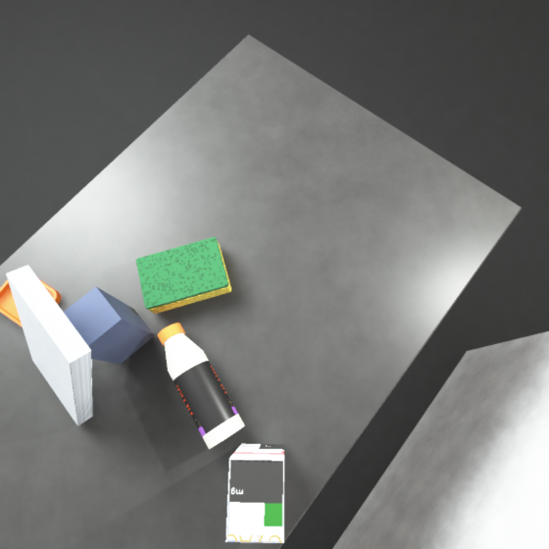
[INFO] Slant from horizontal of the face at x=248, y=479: 0°
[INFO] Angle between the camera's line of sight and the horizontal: 73°
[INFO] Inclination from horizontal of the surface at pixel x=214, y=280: 0°
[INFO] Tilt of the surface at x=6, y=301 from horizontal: 1°
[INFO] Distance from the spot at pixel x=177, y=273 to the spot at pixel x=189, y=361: 113 mm
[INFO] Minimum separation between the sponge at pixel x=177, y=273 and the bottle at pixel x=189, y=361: 27 mm
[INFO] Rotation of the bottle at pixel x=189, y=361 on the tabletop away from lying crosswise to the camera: 58°
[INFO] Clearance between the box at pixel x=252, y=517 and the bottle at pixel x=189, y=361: 15 mm
